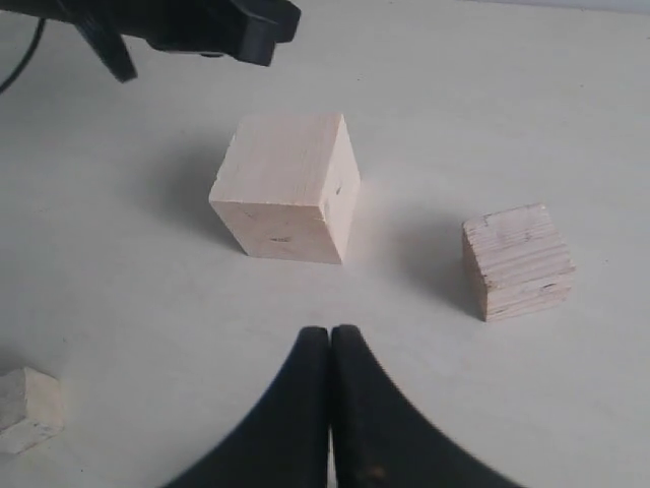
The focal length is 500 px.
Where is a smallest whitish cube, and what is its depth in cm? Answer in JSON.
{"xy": [520, 266], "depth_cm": 29.4}
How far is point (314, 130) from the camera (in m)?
0.347
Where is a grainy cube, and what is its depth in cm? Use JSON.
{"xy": [285, 188], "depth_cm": 32.6}
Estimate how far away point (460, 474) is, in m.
0.064
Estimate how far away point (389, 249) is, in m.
0.377
